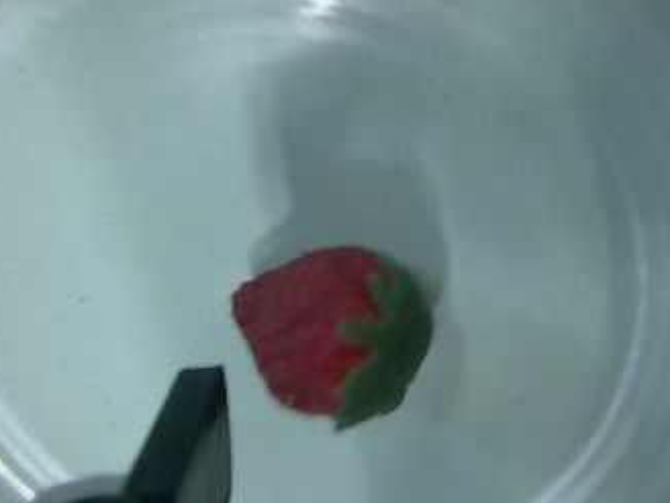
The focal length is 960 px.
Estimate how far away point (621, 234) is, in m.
0.171
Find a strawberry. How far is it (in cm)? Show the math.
Pixel: (333, 324)
Opposite edges: (261, 375), (420, 296)
Size in pixels = √((420 - 261)² + (375 - 296)²) = 178 px
Actual size ≈ 3.3 cm
Depth = focal length × actual size / size in pixels = 960 × 3.3 / 178 = 17.8 cm
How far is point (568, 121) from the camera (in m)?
0.163
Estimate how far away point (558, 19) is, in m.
0.153
